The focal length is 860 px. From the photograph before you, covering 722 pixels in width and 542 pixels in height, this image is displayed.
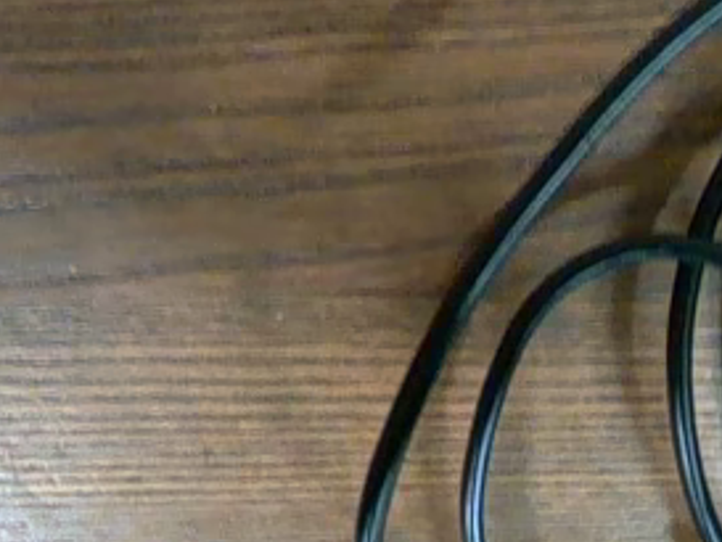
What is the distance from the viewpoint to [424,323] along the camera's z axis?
123mm

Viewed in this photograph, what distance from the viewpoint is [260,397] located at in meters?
0.128

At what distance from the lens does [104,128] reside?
12.1 cm

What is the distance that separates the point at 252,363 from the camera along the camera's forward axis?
0.415 ft

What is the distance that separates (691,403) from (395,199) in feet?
0.171

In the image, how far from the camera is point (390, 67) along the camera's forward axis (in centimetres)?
11.5

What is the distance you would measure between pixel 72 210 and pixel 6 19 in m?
0.025

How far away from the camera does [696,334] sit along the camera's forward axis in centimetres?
12.0

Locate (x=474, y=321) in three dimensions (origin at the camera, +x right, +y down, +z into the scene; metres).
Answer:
(0.017, 0.007, 0.122)

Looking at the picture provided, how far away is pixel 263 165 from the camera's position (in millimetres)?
120

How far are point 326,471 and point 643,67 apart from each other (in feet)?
0.242

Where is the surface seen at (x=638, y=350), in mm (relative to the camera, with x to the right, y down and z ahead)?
(41, 12, 121)

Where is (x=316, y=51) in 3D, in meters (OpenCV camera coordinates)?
(-0.005, -0.029, 0.116)

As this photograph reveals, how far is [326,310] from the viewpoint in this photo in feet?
0.406

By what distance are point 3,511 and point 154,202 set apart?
0.053 metres

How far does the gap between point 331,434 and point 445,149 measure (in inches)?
1.77

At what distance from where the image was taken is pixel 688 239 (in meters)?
0.114

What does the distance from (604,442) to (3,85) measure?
0.096 metres
